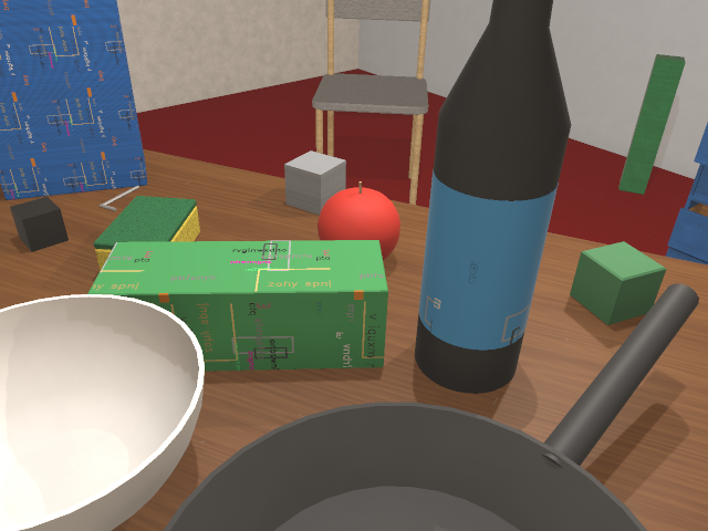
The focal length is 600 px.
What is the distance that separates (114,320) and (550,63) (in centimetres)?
30.6

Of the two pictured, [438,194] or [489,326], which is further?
[489,326]

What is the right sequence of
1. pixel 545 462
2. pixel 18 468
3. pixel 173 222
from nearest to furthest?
pixel 545 462
pixel 18 468
pixel 173 222

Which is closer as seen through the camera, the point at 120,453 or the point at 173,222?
the point at 120,453

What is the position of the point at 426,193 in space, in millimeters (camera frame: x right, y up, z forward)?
(322, 322, 2660)

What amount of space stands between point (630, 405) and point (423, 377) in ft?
0.469

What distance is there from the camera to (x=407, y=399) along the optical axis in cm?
41.3

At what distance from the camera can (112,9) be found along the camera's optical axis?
0.588 metres

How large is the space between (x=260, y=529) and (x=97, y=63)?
498 millimetres

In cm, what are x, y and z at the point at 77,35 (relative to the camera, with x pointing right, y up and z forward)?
(-27.2, 22.6, 59.0)

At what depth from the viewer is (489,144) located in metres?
0.324

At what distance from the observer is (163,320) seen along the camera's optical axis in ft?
1.228

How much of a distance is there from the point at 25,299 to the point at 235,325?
213 mm

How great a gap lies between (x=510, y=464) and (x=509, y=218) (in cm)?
13.8

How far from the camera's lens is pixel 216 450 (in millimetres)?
373

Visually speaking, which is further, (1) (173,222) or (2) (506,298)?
(1) (173,222)

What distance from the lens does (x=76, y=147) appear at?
64.5 centimetres

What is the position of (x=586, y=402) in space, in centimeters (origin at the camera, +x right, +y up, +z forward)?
(13.4, -7.9, 34.4)

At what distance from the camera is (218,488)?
0.997 feet

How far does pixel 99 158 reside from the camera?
0.658 meters

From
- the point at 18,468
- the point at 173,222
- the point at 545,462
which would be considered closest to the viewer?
the point at 545,462

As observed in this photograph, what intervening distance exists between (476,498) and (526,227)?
158mm

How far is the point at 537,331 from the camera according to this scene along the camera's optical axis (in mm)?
481
